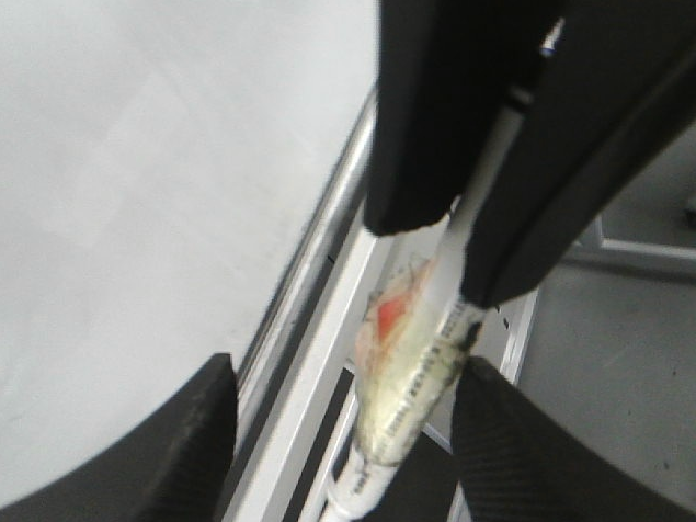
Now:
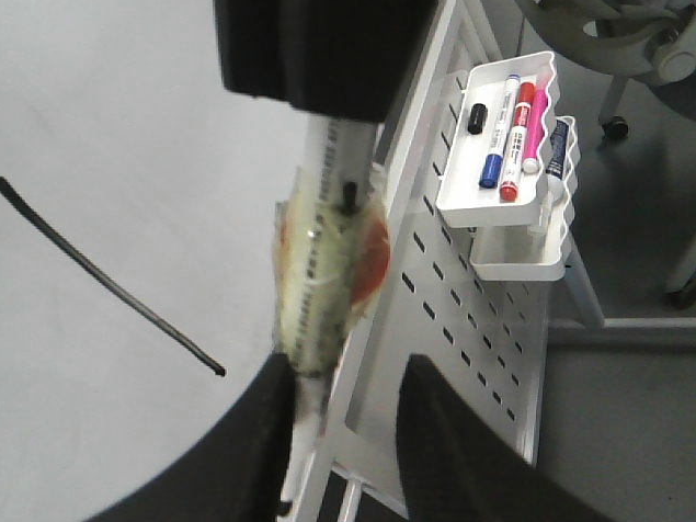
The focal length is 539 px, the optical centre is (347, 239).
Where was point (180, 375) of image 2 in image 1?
[201, 261]
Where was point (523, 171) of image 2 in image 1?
hidden
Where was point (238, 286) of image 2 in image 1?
[269, 167]
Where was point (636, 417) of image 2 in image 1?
[614, 335]
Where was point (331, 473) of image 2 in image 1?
[342, 371]
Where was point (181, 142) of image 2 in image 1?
out of view
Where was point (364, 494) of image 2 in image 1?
hidden
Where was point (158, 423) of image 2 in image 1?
[175, 311]
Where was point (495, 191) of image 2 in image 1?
hidden
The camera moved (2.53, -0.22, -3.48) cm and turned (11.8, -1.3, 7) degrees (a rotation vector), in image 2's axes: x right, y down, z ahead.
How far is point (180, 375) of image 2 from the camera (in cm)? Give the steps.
In image 1: (201, 261)
Lens distortion: small
With the camera's turn undone = (201, 261) rotated by (-11.8, 1.3, -7) degrees = (220, 392)
Parallax in x = 220 - 180 = 40 px
Pixels from centre = 220 - 347 = -127 px
Depth = (focal length * move right - pixels from centre * move ahead) / parallax = (539 * 2.53 - (-127) * (-3.48)) / 40 = (1363.67 - 441.96) / 40 = 921.71 / 40 = 23.0 cm
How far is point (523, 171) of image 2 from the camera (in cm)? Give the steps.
In image 1: hidden, so can't triangulate
Depth by eye ≈ 48.4 cm
